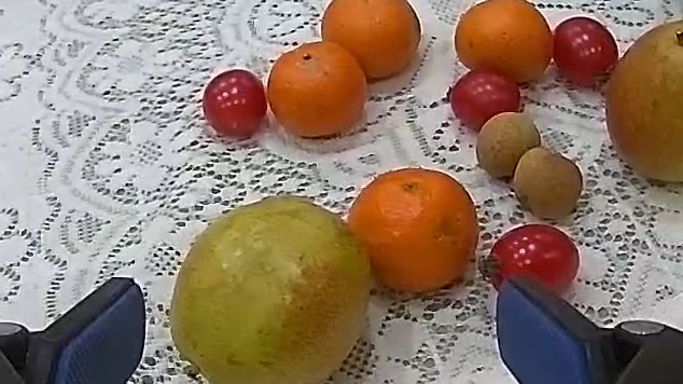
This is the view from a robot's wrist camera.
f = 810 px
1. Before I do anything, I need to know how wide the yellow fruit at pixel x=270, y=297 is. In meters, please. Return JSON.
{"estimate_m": 0.067}
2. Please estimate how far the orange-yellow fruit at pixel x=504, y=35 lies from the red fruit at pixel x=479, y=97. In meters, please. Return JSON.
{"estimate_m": 0.032}
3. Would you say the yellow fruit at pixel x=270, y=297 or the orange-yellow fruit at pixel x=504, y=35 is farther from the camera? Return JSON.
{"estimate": "orange-yellow fruit"}
